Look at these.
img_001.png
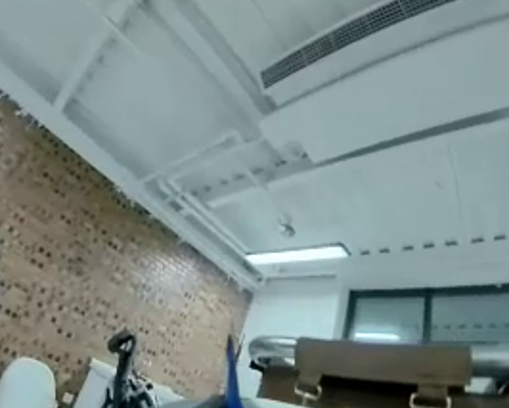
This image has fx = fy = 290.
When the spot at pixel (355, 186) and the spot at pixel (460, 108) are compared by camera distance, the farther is the spot at pixel (355, 186).
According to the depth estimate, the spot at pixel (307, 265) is 3.77 m from the camera.
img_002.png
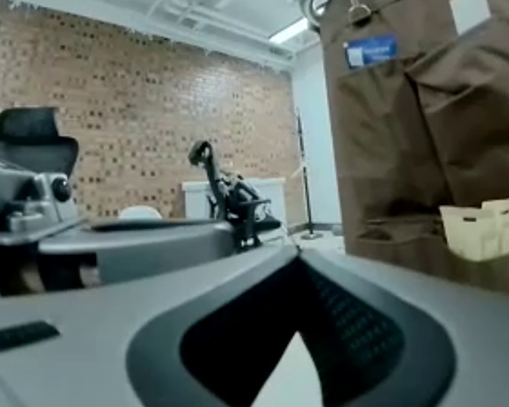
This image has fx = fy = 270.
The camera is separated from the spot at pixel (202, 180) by 3.30 m.
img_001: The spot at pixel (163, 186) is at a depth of 3.29 m.
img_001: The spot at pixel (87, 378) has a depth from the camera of 2.24 m.
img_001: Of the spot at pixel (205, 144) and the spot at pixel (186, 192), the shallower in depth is the spot at pixel (205, 144).
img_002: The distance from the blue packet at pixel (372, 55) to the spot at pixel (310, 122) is 3.74 m.
